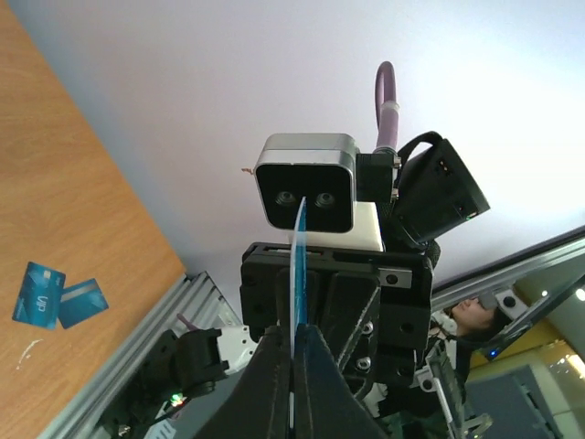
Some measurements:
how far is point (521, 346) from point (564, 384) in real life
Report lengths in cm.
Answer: My estimate is 18.0 centimeters.
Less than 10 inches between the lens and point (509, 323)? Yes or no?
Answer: no
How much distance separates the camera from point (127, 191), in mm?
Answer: It's 730 millimeters away.
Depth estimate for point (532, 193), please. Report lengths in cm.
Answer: About 71.3 centimeters.
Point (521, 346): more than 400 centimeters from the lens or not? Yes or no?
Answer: no
